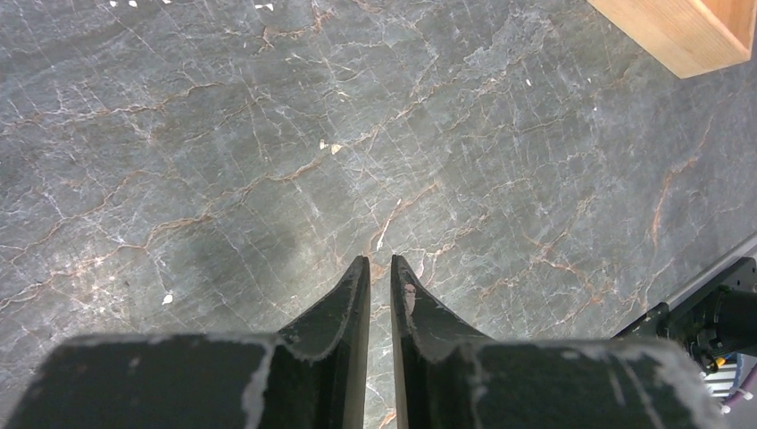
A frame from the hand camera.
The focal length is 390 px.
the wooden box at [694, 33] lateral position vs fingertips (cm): right: 27
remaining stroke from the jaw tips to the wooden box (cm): 24
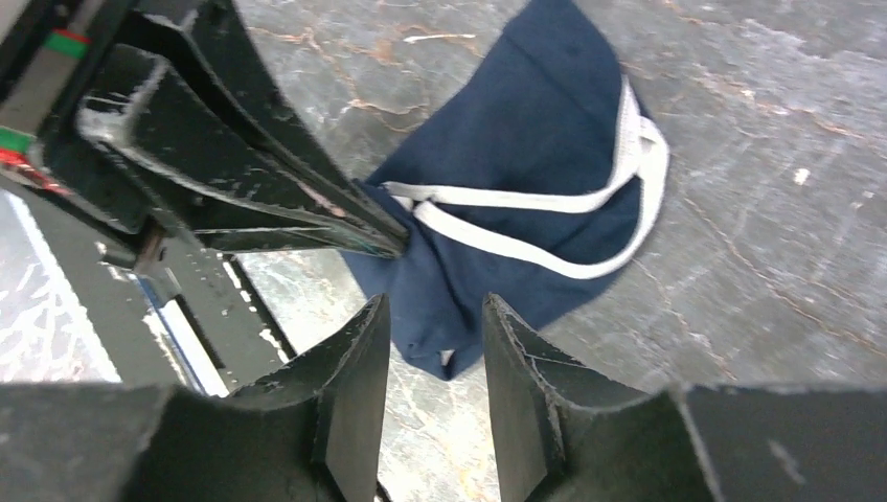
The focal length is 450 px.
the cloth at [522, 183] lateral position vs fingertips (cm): right: 4
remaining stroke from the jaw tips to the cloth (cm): 6
